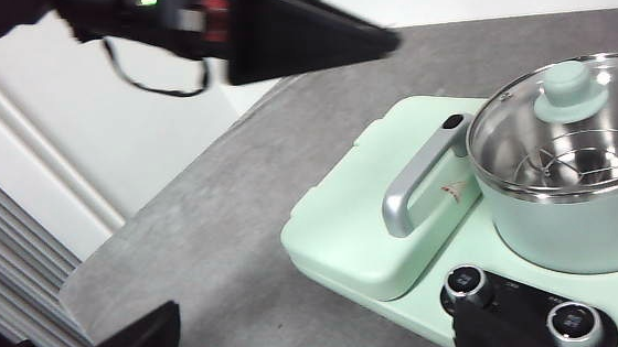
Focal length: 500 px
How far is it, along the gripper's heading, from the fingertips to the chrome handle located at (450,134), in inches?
13 in
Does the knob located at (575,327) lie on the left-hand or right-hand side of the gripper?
Right
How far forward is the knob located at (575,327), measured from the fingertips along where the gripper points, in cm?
18 cm
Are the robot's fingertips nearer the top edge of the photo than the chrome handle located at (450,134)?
No
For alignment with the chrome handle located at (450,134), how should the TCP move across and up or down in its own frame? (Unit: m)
Right 0.12 m; down 0.04 m
